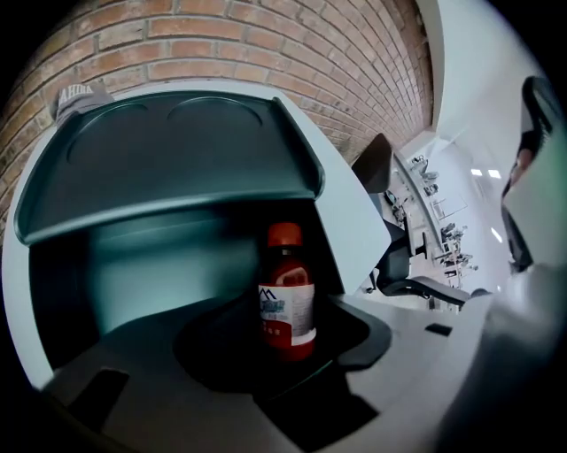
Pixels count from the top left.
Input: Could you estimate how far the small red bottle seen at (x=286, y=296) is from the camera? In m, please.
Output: About 0.077 m from the camera.
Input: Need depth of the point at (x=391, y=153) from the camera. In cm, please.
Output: 58.1 cm from the camera.
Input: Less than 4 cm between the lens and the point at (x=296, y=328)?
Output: no
